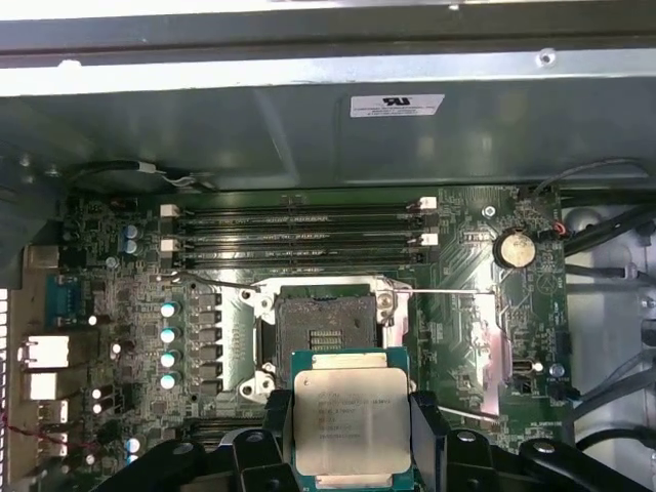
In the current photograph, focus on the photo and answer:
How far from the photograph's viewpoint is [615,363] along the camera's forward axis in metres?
0.249

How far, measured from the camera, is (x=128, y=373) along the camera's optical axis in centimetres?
24.1

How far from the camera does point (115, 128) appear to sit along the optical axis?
150mm

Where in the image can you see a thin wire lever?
(440, 290)

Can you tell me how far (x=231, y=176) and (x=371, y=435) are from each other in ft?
0.512

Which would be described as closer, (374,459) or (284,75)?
(284,75)

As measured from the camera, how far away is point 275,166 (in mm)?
208

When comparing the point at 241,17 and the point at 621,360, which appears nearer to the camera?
the point at 241,17

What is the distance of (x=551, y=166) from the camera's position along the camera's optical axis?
0.214 metres

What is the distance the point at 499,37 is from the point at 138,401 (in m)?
0.252

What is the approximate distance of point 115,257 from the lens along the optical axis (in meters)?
0.245

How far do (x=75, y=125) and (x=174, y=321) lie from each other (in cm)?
13.2

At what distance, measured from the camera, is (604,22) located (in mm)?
96

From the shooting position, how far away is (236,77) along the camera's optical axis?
9.8 centimetres

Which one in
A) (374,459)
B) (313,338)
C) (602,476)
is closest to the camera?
(602,476)

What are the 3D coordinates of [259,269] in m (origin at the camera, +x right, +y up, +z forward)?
(-0.039, -0.011, 0.243)

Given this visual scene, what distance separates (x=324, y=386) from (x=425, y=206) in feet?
0.396

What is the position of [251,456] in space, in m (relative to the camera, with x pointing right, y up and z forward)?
(-0.019, -0.052, 0.101)
